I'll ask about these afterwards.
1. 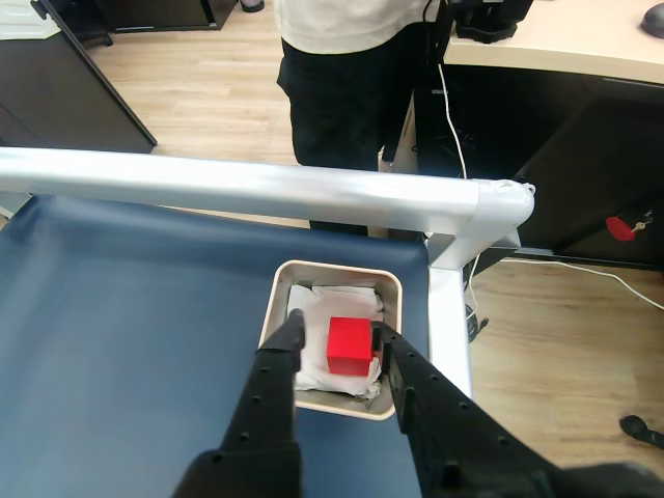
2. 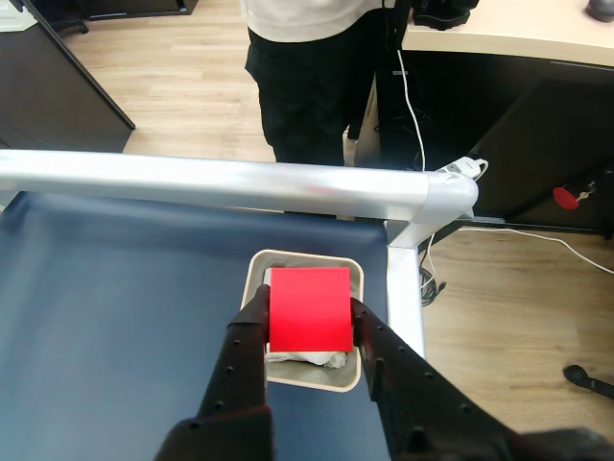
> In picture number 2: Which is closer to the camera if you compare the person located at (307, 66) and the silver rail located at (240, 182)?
the silver rail
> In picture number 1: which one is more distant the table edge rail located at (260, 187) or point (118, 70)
point (118, 70)
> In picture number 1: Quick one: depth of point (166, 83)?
approximately 161.4 cm
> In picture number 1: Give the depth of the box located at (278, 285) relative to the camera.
approximately 15.3 cm
